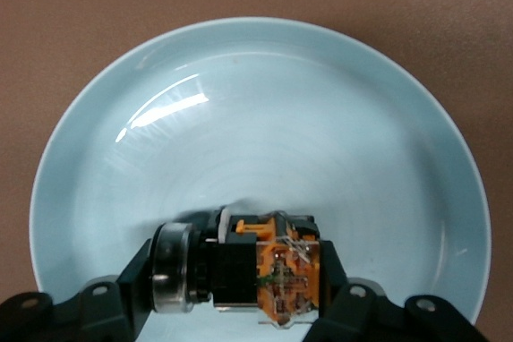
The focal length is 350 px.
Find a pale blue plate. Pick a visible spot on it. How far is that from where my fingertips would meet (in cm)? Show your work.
Where the fingertips would meet: at (238, 266), depth ~ 16.4 cm
Pale blue plate: at (262, 114), depth ~ 14.2 cm
Forward = object depth - fingertip depth = 14.2 - 16.4 = -2.2 cm
Right of the fingertips ~ 1.1 cm
Down from the fingertips ~ -7.1 cm
Straight-line distance = sqrt(forward**2 + right**2 + down**2) = sqrt((-2.2)**2 + 1.1**2 + (-7.1)**2) = 7.5 cm
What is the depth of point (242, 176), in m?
0.15
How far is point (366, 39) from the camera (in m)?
0.14
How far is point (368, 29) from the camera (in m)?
0.14
